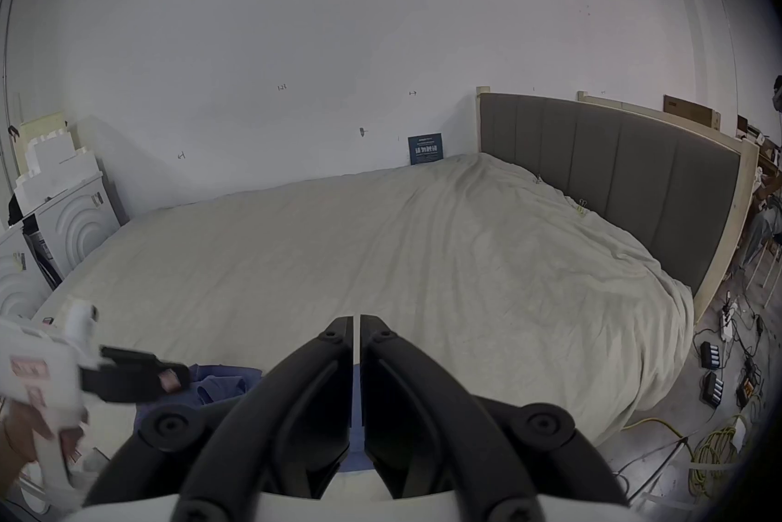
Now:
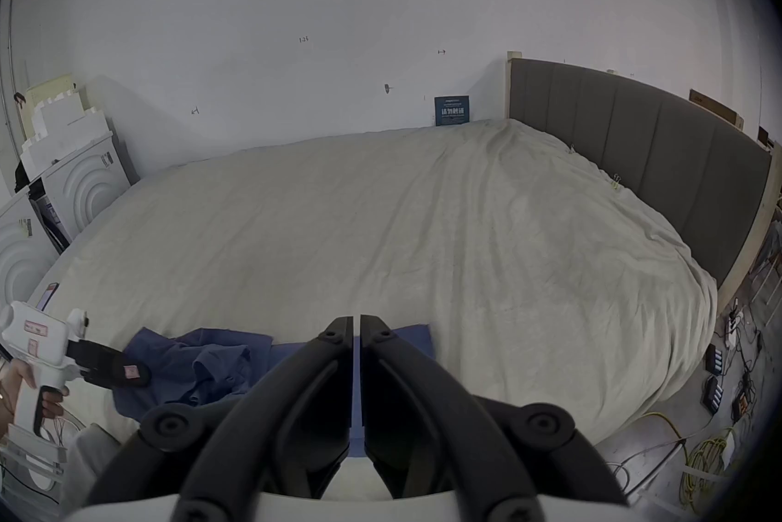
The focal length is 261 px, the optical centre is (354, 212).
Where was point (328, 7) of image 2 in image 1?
[304, 55]
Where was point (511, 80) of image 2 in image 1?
[481, 115]
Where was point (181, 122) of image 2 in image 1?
[168, 166]
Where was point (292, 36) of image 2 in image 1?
[271, 84]
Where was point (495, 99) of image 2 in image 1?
[467, 135]
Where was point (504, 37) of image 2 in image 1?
[473, 72]
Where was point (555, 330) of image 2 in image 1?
[513, 357]
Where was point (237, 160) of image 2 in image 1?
[222, 204]
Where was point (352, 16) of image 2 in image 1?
[327, 63]
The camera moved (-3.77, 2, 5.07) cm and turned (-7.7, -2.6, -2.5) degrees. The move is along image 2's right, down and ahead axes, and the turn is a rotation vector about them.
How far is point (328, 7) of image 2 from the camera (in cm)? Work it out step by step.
In image 1: (304, 55)
Lens distortion: too large to triangulate
Depth by eye ~ 90.5 cm
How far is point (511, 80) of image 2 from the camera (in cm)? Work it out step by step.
In image 1: (481, 115)
Lens distortion: too large to triangulate
Depth by eye ~ 94.6 cm
